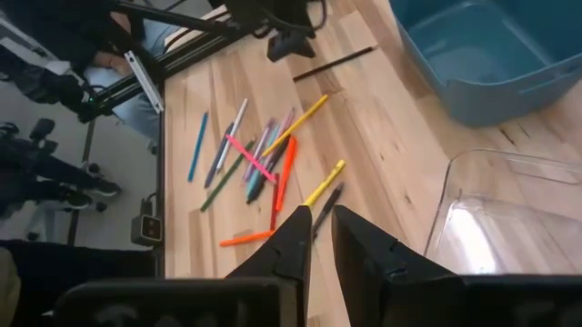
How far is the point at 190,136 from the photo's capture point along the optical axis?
2.077 ft

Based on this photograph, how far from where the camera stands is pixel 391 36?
1.792 ft

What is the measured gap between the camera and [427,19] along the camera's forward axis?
20.42 inches

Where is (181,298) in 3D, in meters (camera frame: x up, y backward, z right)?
(-0.016, -0.035, -0.013)

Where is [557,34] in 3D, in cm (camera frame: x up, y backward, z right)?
(17.7, -39.4, 35.8)

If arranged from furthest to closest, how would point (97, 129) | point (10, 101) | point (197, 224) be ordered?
1. point (10, 101)
2. point (97, 129)
3. point (197, 224)

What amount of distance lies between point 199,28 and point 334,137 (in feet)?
1.425

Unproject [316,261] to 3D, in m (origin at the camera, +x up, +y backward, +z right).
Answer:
(-0.136, -0.421, 0.034)

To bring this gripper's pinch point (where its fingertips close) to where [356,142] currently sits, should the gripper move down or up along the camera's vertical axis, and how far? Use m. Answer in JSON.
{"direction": "up", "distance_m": 0.056}

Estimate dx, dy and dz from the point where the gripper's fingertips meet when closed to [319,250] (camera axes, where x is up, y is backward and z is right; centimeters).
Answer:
(-10.4, -31.7, 3.0)

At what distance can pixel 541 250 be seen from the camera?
332mm

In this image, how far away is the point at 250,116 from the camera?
0.593 meters

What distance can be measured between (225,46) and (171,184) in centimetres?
36.9

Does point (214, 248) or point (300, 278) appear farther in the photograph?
point (214, 248)

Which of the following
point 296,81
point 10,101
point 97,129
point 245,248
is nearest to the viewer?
point 245,248

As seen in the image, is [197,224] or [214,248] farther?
[197,224]

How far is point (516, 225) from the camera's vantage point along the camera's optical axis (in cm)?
35.1

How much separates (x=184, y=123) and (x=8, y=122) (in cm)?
343.1

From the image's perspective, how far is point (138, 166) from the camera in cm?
192.3

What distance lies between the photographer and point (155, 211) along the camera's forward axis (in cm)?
56.6

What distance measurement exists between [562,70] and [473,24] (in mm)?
228

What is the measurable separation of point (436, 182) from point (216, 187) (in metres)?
0.366

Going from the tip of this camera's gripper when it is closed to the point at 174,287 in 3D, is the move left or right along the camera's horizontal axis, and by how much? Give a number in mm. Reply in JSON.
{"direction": "left", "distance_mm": 24}

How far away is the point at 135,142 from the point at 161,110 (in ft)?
5.086

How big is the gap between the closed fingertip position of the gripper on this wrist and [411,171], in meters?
0.356

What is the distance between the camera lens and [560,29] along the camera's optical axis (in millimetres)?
389

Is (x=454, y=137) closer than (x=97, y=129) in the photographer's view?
Yes
